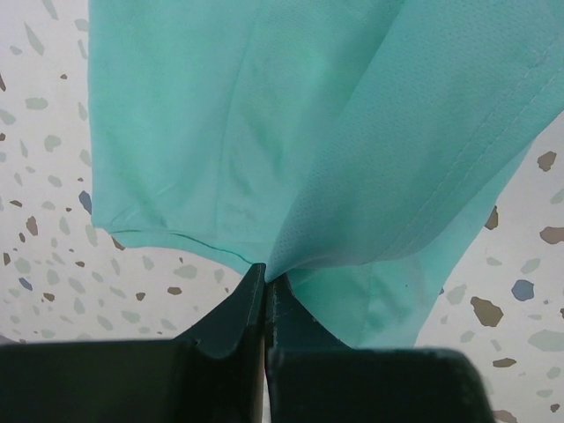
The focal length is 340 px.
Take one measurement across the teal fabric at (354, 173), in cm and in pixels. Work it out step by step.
True size ~ 26.5 cm
Edges: (93, 173), (513, 173)
Size in pixels = 513 - 93 = 420 px
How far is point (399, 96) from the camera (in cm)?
14.6
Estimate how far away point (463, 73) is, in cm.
14.6
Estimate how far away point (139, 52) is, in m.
0.20
